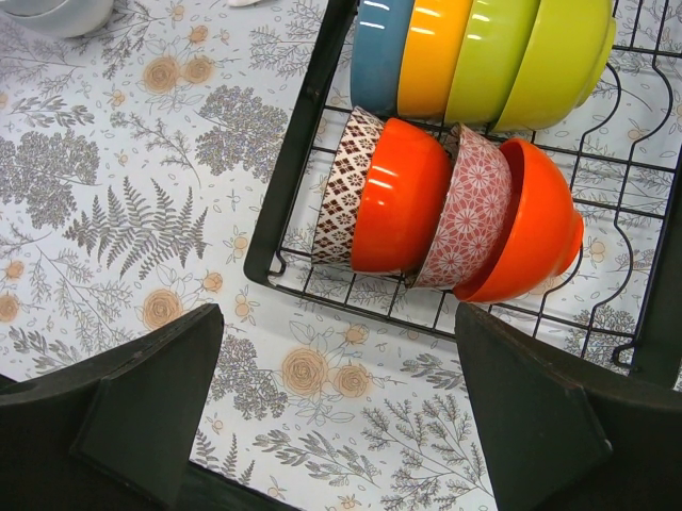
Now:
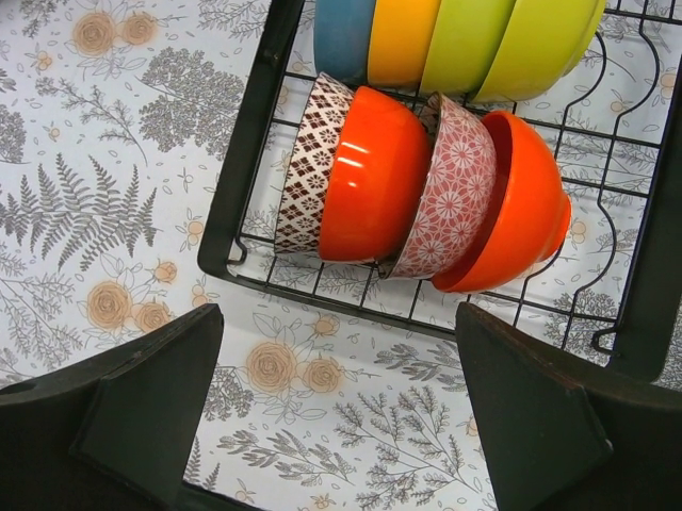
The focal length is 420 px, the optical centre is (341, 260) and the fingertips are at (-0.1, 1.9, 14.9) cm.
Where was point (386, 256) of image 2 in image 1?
[412, 268]
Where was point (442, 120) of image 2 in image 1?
[461, 147]
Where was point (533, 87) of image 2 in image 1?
[549, 117]
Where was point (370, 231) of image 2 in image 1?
[397, 245]
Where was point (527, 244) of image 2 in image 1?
[540, 257]
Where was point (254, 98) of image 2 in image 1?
[296, 128]
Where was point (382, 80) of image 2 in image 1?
[410, 112]
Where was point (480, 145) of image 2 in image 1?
[495, 168]
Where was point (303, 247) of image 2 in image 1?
[336, 258]
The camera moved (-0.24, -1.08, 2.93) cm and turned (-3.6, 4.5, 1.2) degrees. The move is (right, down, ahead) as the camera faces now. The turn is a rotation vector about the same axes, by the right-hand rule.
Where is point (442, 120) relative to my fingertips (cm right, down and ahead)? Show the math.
Same point in image 1: (461, 147)
Lens distortion: small
Corrected for the turn = (461, 147) rotated by (3.6, -4.5, -1.2) degrees = (425, 118)
Disparity in x = 425 − 442 = -17 px
Pixels from centre = 425 − 341 = 84 px
Depth = (focal length × move right − pixels from centre × move ahead) ÷ disparity = (420 × (-0.24) − 84 × 2.93) ÷ (-17) = (-100.8 − 246.12) ÷ (-17) = -346.92 ÷ (-17) = 20.4 cm
Right of the camera = (x − centre x) × depth ÷ focal length = (442 − 341) × 20.4 ÷ 420 = 4.9 cm
Down from the camera = (y − centre y) × depth ÷ focal length = (120 − 260) × 20.4 ÷ 420 = -6.8 cm
From the fingertips = (right, down, depth) − fingertips = (4.9, -6.8, 20.4) − (-0.1, 1.9, 14.9) = (5.0, -8.7, 5.5) cm
Between the fingers? no
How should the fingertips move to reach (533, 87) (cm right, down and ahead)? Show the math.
Same point in image 1: (549, 117)
Lens distortion: small
Corrected for the turn = (549, 117) rotated by (3.6, -4.5, -1.2) degrees = (510, 88)
Disparity in x = 510 − 533 = -23 px
Pixels from centre = 510 − 341 = 169 px
Depth = (focal length × move right − pixels from centre × move ahead) ÷ disparity = (420 × (-0.24) − 169 × 2.93) ÷ (-23) = (-100.8 − 495.17) ÷ (-23) = -595.97 ÷ (-23) = 25.9 cm
Right of the camera ≈ 12.0 cm
Down from the camera ≈ -10.8 cm
From the fingertips = (right, down, depth) − fingertips = (12.0, -10.8, 25.9) − (-0.1, 1.9, 14.9) = (12.1, -12.7, 11.0) cm
Between the fingers? no
